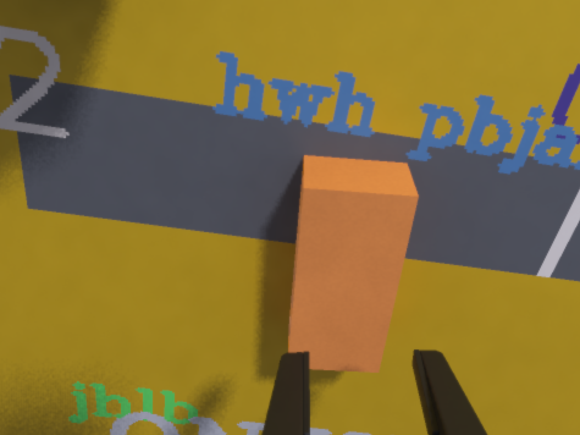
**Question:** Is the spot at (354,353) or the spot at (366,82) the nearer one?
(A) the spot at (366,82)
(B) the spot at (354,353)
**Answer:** (A) the spot at (366,82)

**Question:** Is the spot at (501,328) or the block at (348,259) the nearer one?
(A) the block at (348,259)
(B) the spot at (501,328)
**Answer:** (A) the block at (348,259)

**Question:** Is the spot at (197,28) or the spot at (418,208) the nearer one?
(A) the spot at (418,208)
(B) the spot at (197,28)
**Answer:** (B) the spot at (197,28)

